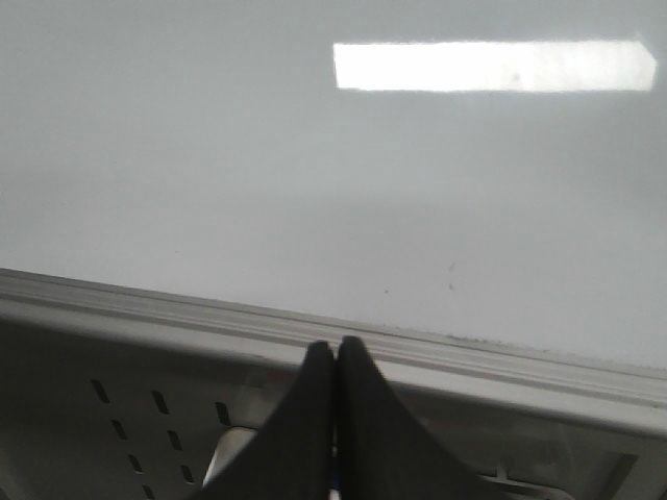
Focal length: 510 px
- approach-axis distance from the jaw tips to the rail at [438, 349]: 71 mm.
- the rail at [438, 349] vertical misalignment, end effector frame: Down: 39 mm.
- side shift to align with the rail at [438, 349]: Right: 39 mm.
